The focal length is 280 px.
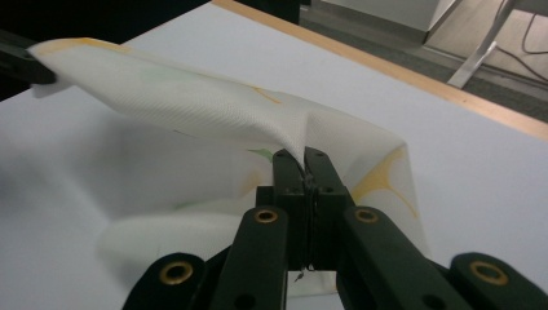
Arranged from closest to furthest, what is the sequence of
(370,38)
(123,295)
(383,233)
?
1. (383,233)
2. (123,295)
3. (370,38)

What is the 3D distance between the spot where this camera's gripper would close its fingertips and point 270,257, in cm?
5.7

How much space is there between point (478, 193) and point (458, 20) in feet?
6.721

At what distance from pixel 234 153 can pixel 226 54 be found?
0.681 feet

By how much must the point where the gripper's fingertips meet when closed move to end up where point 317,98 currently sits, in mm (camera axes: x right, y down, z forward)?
(52, -84, 277)

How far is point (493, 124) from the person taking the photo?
0.351 meters

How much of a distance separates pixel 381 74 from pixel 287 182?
0.390 meters

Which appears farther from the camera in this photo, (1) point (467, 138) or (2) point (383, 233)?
(1) point (467, 138)

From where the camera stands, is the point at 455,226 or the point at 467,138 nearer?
the point at 455,226

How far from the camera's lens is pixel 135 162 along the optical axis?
0.330 metres

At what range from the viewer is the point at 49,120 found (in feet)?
1.229

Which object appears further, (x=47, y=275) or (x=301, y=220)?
(x=47, y=275)

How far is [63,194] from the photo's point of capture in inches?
12.04

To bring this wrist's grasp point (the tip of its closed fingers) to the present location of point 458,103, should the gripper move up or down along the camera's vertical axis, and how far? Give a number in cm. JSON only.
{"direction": "up", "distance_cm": 7.6}

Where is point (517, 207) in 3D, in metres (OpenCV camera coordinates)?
(0.247, 0.053, 0.282)

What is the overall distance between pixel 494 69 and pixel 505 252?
1.672 meters

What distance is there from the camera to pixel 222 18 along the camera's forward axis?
530mm

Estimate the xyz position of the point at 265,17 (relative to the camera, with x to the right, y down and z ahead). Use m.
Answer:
(-0.015, -0.270, 0.549)

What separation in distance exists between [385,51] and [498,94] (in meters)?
0.618

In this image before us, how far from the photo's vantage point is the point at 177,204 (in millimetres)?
294

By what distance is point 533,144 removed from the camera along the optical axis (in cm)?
33.0

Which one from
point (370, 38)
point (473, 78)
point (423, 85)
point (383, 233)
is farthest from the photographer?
point (370, 38)

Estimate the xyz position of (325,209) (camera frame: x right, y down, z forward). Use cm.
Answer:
(1.5, 1.6, 8.0)

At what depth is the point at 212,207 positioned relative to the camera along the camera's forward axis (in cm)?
29.0

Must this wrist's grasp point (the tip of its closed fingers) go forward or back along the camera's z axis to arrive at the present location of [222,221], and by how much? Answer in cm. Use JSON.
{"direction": "forward", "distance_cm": 16.1}

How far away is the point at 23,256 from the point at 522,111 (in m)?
1.788

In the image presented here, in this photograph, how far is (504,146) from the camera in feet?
1.080
